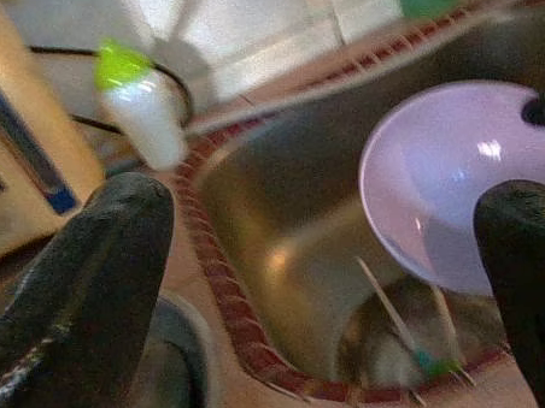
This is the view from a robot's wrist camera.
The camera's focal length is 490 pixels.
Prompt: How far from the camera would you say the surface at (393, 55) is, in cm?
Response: 47.0

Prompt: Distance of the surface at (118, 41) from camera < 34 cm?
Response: Nope

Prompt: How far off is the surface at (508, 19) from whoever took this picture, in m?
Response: 0.474

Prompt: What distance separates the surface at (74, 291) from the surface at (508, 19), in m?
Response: 0.527

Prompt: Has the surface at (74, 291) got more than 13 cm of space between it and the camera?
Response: Nope

